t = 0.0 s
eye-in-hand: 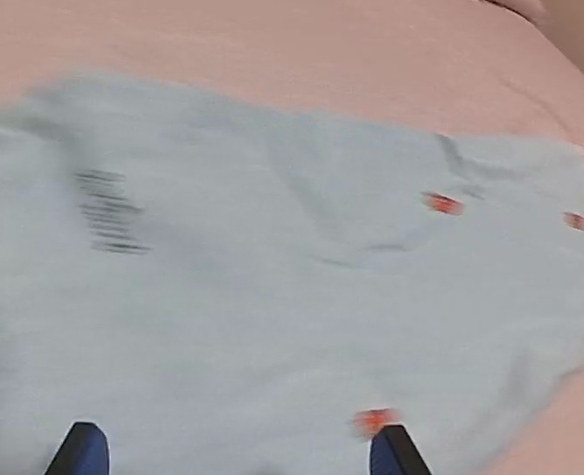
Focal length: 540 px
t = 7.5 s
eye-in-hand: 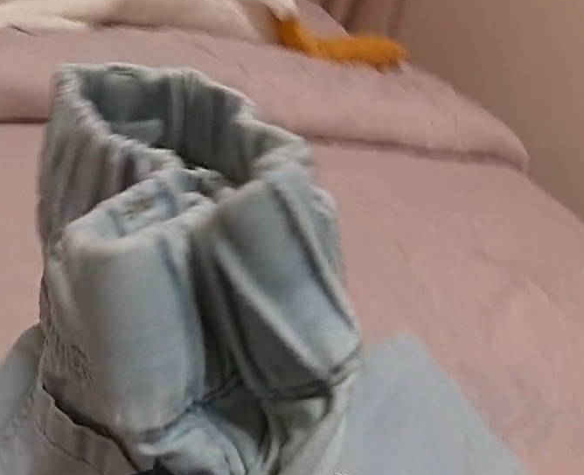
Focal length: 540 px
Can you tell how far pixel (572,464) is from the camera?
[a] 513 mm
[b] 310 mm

[b]

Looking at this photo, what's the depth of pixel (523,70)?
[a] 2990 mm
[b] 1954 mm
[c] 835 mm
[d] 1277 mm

[d]

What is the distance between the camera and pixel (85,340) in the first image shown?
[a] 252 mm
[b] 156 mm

[b]

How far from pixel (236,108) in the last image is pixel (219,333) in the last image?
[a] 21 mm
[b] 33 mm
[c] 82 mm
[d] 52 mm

[d]

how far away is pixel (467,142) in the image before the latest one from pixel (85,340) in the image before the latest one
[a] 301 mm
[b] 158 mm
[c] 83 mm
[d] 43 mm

[a]

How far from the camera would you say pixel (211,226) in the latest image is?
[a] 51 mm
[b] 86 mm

[b]

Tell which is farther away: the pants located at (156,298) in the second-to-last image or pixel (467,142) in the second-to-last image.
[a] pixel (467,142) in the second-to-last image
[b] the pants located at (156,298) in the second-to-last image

[a]

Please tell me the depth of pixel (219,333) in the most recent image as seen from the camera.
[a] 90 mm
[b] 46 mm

[a]

